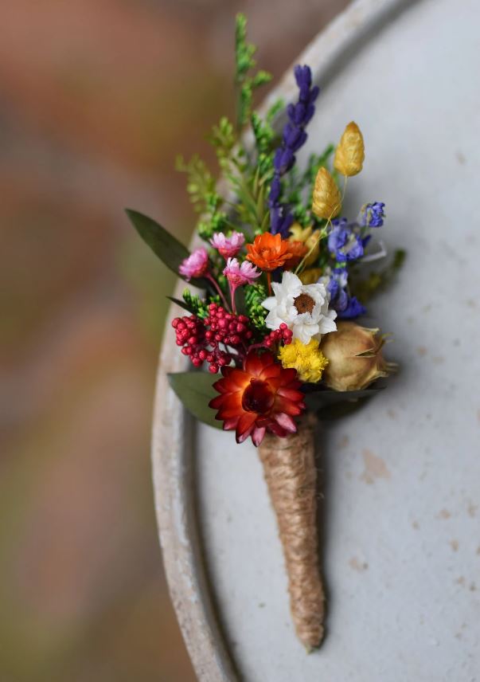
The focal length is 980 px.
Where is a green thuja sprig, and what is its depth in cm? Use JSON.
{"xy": [243, 72], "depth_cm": 21.5}
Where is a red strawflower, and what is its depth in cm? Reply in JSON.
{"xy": [258, 398], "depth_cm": 18.8}
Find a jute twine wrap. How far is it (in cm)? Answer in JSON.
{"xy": [297, 523], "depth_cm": 21.4}
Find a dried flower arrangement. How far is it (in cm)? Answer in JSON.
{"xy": [275, 307], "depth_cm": 19.3}
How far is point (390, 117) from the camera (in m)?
0.23
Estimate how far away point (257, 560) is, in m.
0.23
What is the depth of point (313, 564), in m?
0.22
